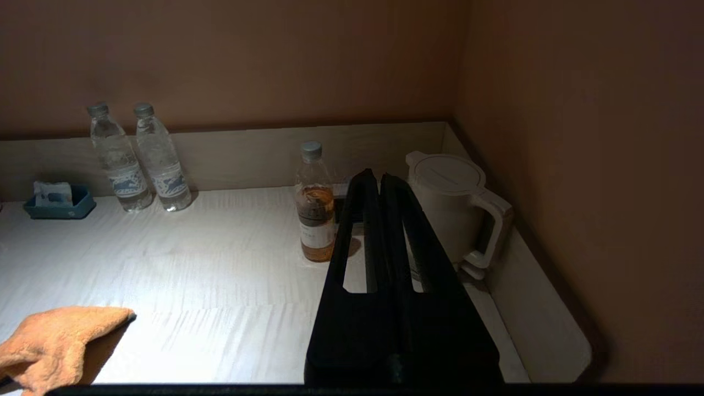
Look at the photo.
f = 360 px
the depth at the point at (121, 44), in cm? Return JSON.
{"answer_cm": 62.5}
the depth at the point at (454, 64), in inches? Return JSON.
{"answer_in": 27.5}
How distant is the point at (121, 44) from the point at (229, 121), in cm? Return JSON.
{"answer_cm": 22.1}
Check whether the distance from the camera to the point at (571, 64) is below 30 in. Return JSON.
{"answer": true}
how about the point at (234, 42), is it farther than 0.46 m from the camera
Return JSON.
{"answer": true}
